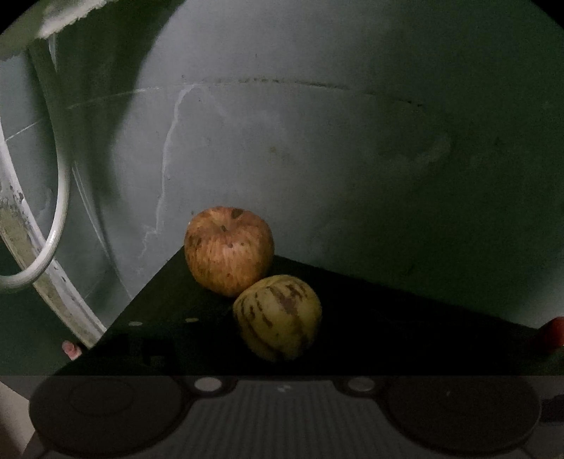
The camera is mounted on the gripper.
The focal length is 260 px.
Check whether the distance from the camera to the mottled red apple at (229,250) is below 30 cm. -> Yes
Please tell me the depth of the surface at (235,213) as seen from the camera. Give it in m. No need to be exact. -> 0.19 m
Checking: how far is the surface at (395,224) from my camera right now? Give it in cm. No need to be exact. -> 18 cm
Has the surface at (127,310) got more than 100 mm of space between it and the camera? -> Yes
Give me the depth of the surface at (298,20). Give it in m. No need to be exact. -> 0.11 m
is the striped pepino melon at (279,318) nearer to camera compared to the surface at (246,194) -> Yes
